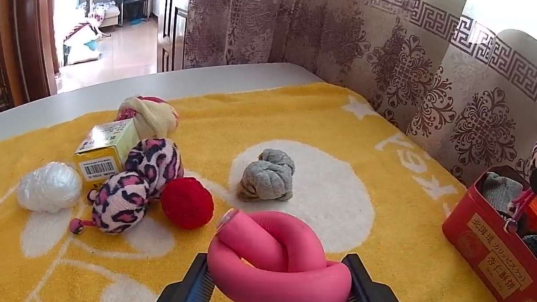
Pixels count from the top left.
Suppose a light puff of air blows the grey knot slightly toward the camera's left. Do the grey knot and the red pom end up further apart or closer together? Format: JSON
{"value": "closer together"}

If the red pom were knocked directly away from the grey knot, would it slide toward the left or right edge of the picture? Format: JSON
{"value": "left"}

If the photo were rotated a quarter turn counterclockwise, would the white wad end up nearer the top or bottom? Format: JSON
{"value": "bottom"}

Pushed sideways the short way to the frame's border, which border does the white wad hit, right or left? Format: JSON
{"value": "left"}

